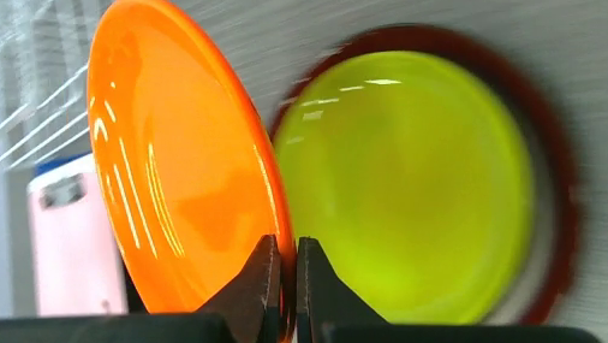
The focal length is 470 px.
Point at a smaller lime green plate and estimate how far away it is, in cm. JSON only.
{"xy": [404, 161], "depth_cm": 25.1}
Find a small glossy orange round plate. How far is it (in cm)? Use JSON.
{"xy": [183, 151], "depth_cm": 19.3}
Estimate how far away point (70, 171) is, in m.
0.526
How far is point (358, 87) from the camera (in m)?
0.256
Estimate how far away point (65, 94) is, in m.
0.570
